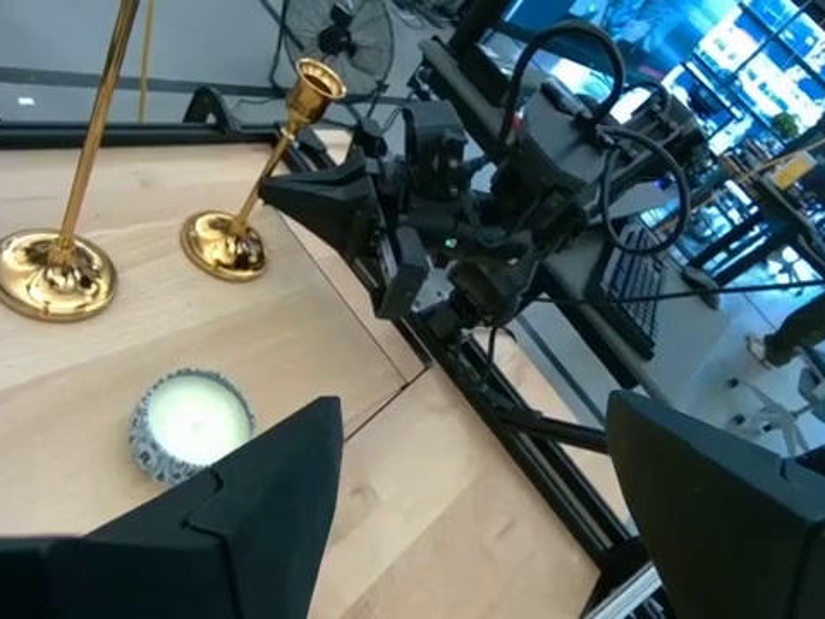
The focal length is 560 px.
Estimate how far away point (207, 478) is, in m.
0.071
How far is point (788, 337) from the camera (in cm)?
350.1
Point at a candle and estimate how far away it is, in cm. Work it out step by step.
Location: (193, 418)
Edges: (134, 451), (238, 393)
Span in the image = sqrt((238 - 134)**2 + (451 - 393)**2) = 119 px
Real span ~ 6.1 cm
Distance from the camera = focal length * real span / span in the image = 560 * 6.1 / 119 = 28.7 cm
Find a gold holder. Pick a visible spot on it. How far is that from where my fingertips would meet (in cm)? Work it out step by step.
Where the fingertips would meet: pixel (471, 412), depth ~ 11.0 cm
Gold holder: pixel (219, 239), depth ~ 41.5 cm
Forward = object depth - fingertip depth = 41.5 - 11.0 = 30.5 cm
Right of the fingertips ~ -16.0 cm
Down from the fingertips ~ -7.5 cm
Total distance = sqrt(forward**2 + right**2 + down**2) = sqrt(30.5**2 + (-16.0)**2 + (-7.5)**2) = 35.2 cm
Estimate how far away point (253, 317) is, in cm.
40.1
